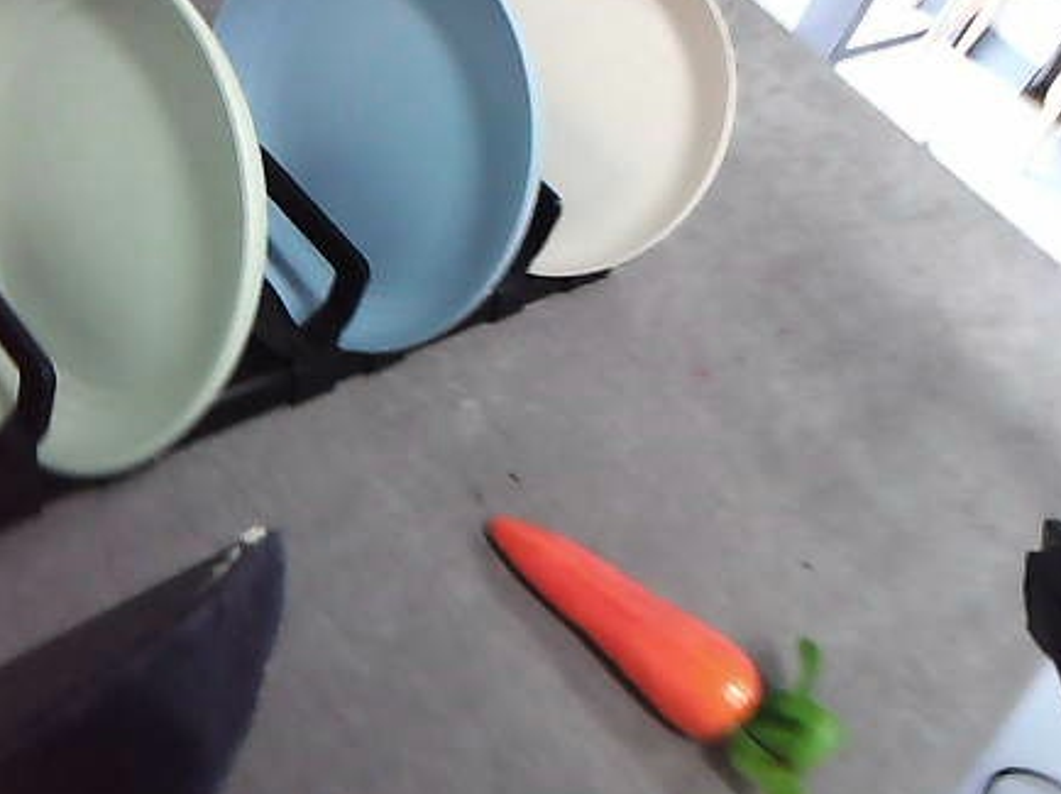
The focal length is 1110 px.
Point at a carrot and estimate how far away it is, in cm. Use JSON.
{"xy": [683, 665], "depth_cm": 48.2}
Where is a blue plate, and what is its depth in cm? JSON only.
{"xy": [375, 45], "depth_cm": 54.0}
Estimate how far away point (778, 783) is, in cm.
47.2
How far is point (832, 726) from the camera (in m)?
0.482
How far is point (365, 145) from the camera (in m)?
0.547
